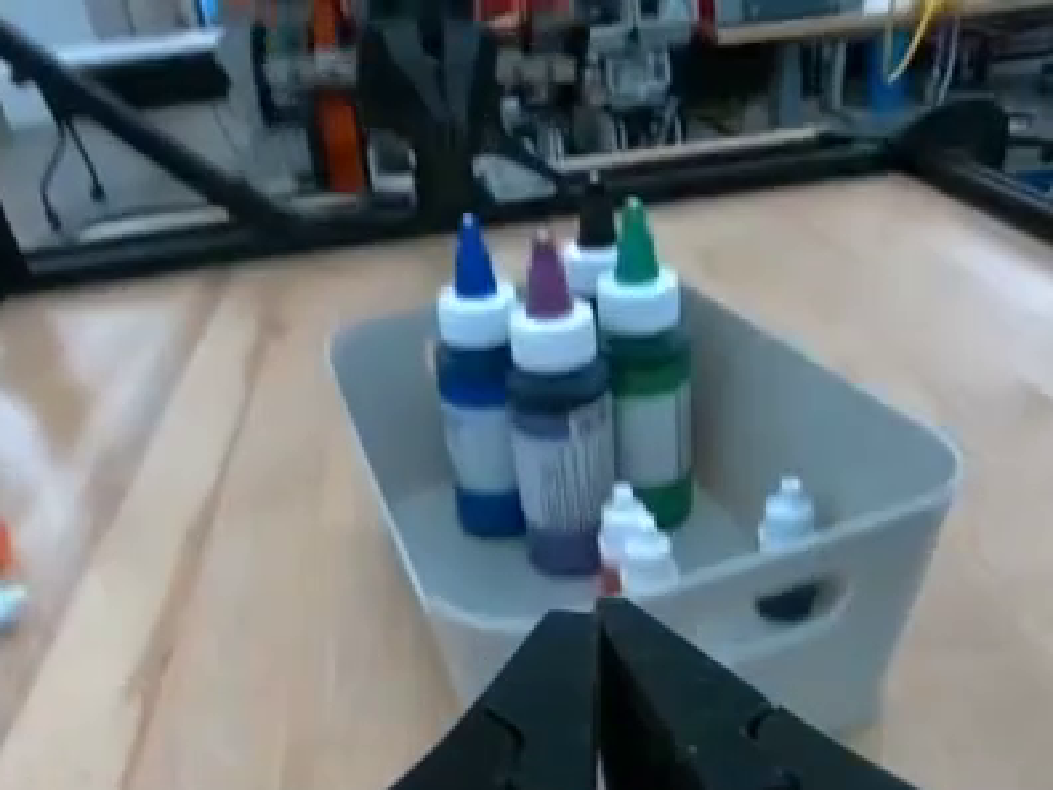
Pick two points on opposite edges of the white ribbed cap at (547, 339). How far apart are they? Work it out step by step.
True span ~ 2.7 cm
Opposite edges: (510, 343), (595, 335)
Span in pixels = sqrt((595 - 510)**2 + (343 - 335)**2) = 85 px
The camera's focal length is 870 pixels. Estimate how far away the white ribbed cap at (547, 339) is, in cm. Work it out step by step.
Depth = focal length * true span / span in pixels = 870 * 2.7 / 85 = 27.6 cm
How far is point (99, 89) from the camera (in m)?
0.603
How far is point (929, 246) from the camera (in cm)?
54.8
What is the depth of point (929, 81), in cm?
321.4
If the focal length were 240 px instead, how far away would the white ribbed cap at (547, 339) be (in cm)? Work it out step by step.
Depth = focal length * true span / span in pixels = 240 * 2.7 / 85 = 7.6 cm
